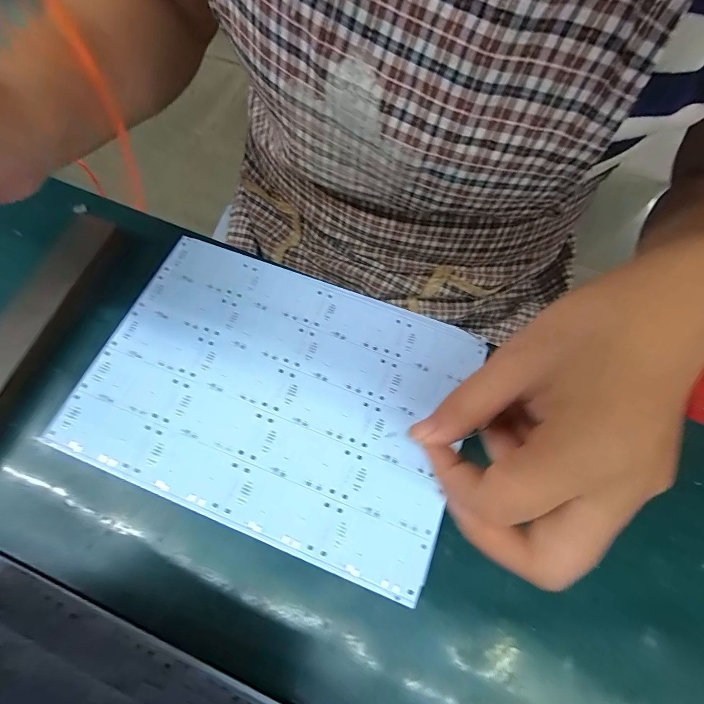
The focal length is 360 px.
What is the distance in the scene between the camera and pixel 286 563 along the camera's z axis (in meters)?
0.218

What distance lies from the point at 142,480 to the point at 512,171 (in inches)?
10.54

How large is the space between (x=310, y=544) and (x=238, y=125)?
1.288 metres

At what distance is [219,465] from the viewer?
219 mm

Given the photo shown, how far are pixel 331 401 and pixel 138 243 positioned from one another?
215 millimetres

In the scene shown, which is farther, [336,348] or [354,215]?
[354,215]

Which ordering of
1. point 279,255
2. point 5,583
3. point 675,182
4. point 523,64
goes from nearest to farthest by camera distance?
point 523,64 < point 5,583 < point 675,182 < point 279,255

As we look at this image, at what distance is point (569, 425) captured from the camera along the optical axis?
0.123 meters

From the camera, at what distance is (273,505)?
0.212m

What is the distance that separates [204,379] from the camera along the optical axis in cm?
23.7

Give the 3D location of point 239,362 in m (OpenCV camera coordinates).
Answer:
(-0.075, 0.007, 0.242)

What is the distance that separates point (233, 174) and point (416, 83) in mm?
1192

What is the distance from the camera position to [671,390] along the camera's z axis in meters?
0.139

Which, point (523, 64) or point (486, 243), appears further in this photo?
point (486, 243)

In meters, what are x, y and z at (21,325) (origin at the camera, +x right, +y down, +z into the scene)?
(-0.223, -0.018, 0.246)

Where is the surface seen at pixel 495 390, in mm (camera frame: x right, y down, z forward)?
(61, 17, 156)

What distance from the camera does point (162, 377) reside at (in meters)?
0.237

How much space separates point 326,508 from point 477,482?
4.16 inches

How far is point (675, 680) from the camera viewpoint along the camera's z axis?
203 mm

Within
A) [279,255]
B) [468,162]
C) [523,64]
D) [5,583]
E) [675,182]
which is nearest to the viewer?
[523,64]

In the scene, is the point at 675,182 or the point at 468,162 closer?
the point at 468,162

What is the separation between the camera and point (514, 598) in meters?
0.214

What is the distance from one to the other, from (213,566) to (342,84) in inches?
10.60
